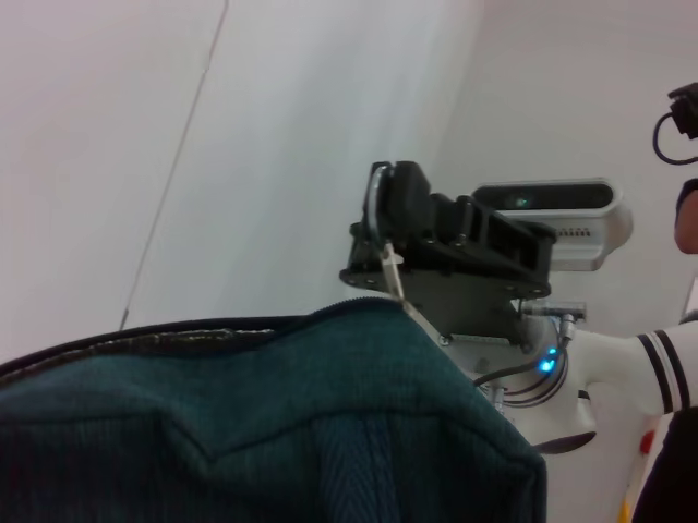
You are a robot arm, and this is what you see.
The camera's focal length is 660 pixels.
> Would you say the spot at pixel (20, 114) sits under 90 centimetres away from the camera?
Yep
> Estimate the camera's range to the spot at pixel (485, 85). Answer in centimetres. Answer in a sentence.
Relative to the camera, the spot at pixel (485, 85) sits at a depth of 148.3 centimetres.
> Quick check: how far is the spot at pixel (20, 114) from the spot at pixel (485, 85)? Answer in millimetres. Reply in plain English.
Straight-line distance, the spot at pixel (20, 114) to the spot at pixel (485, 85): 1203 millimetres.
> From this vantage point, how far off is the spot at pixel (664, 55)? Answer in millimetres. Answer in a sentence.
Looking through the camera, the spot at pixel (664, 55) is about 1409 millimetres away.
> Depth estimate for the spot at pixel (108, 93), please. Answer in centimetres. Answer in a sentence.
The camera is separated from the spot at pixel (108, 93) by 51.4 centimetres.
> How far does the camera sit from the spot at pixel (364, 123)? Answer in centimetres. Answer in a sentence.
Along the camera's viewing axis, the spot at pixel (364, 123) is 102.2 centimetres out.
